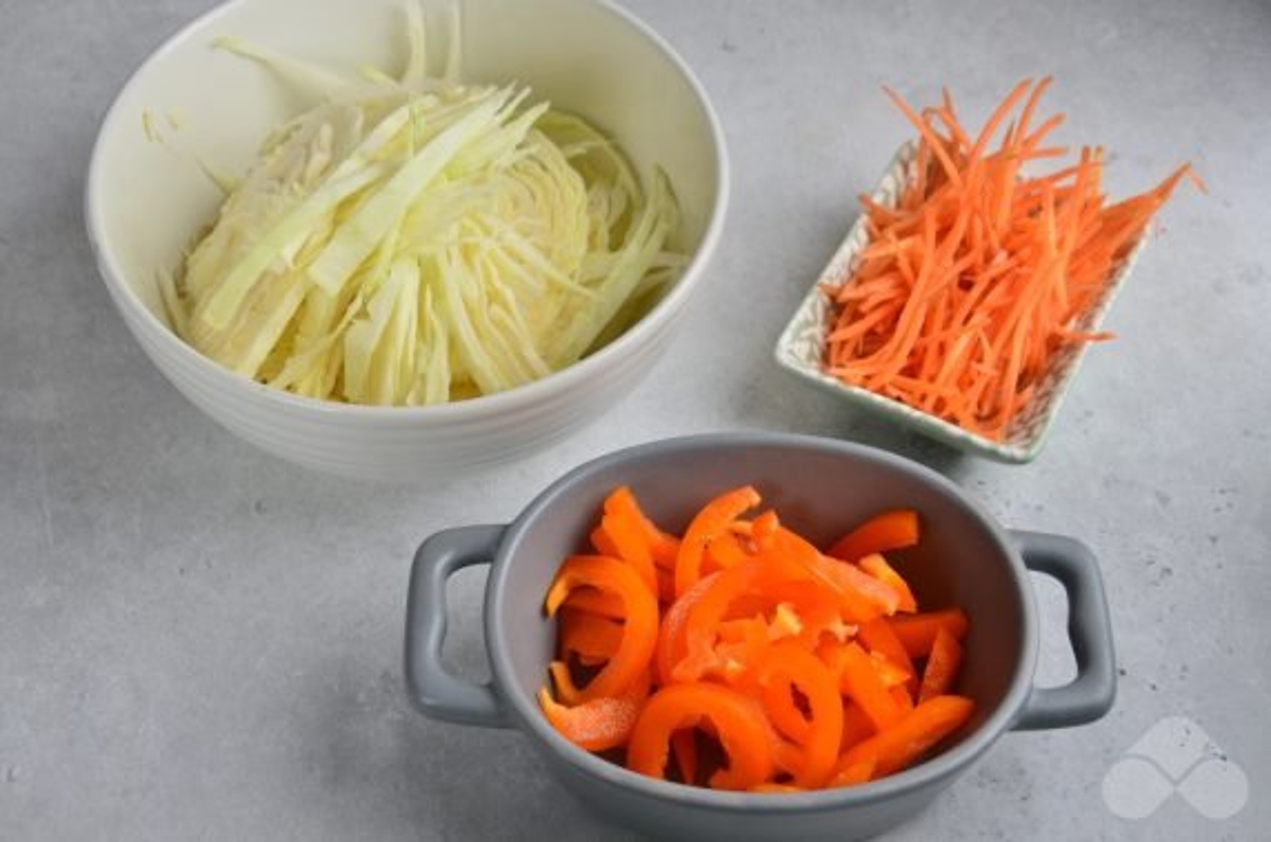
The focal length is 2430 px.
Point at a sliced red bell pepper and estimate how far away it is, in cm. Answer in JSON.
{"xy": [694, 712], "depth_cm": 76.4}
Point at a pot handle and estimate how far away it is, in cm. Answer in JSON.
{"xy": [434, 629], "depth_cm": 77.3}
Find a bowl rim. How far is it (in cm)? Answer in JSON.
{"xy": [758, 800], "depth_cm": 72.4}
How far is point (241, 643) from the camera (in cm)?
87.4
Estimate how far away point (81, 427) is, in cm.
94.5
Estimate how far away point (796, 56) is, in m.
1.13
